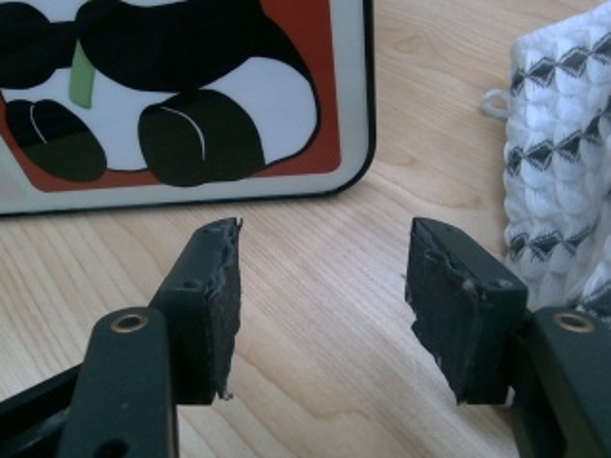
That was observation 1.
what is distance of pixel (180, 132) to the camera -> 16.3 centimetres.
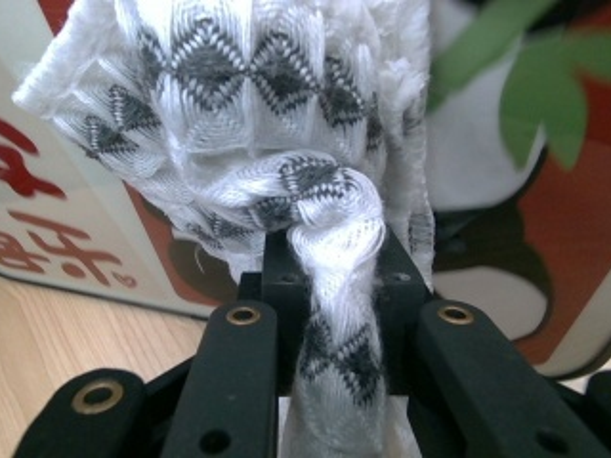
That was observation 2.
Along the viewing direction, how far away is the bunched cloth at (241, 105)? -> 7.3 centimetres.
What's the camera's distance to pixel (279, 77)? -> 7.0 centimetres.
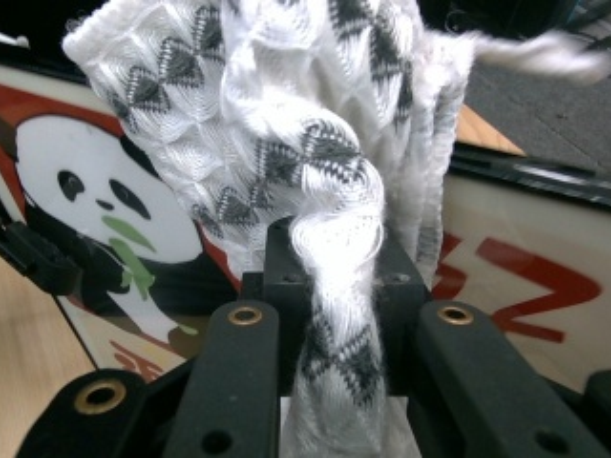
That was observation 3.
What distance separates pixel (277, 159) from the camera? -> 7.9 centimetres.
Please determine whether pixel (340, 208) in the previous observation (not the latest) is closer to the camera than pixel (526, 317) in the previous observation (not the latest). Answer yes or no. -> Yes.
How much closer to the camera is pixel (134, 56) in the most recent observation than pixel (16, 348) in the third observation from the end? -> 9.8 centimetres.
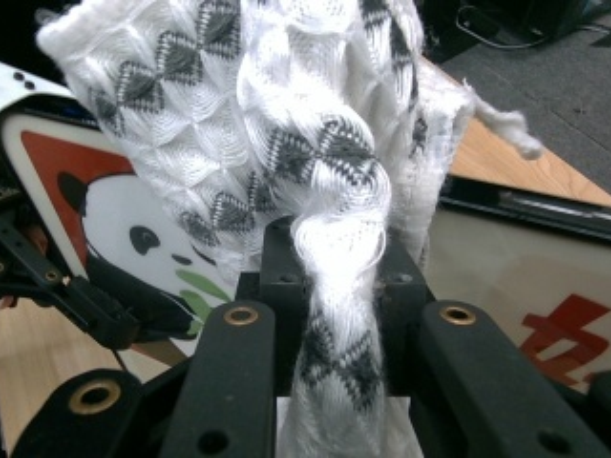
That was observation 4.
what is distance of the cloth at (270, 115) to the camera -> 7.5 centimetres.
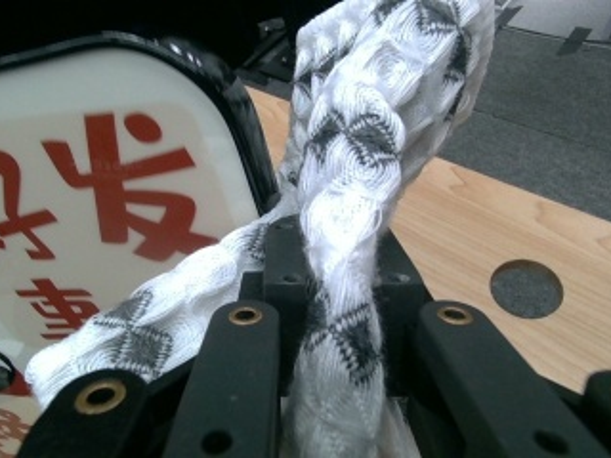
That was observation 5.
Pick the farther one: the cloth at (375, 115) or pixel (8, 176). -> Pixel (8, 176).
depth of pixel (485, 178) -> 38.5 centimetres.
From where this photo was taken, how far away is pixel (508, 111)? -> 123.5 centimetres.
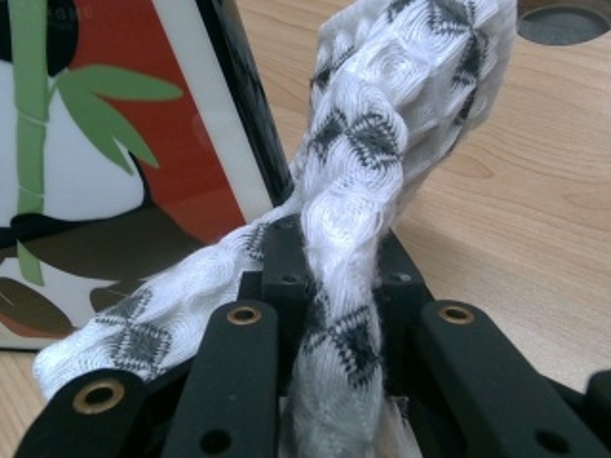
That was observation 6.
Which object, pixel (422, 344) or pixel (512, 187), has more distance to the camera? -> Pixel (512, 187).
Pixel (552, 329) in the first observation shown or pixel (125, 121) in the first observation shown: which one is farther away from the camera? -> Pixel (125, 121) in the first observation shown.
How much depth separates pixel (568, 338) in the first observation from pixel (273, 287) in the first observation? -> 10.7 centimetres.
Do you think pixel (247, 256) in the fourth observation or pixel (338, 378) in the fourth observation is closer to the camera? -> Pixel (338, 378) in the fourth observation.
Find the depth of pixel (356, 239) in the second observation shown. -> 7.9 centimetres.
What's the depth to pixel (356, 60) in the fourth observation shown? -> 7.3 centimetres.
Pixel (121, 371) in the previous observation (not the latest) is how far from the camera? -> 6.1 centimetres.
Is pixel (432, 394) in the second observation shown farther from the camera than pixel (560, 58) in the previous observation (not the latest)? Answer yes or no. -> No.
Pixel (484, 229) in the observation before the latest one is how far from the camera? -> 35.8 centimetres.
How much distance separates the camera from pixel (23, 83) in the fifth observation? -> 9.8 centimetres.
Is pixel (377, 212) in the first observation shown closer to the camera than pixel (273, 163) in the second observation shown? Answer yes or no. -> No.
